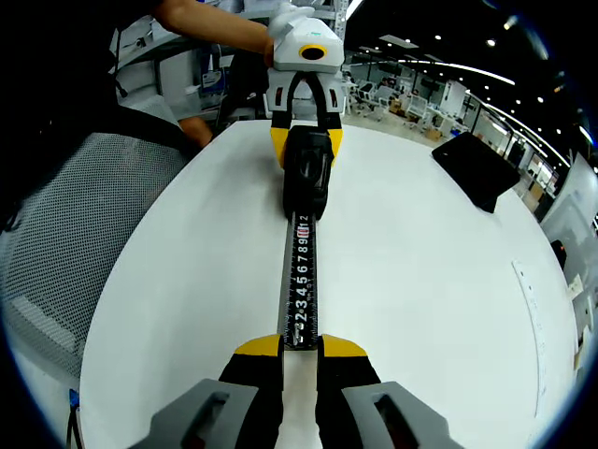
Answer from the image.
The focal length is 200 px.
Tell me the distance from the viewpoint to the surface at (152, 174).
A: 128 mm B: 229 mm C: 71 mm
B
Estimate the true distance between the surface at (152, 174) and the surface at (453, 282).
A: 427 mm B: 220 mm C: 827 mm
A
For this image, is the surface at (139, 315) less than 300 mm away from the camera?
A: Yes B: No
A
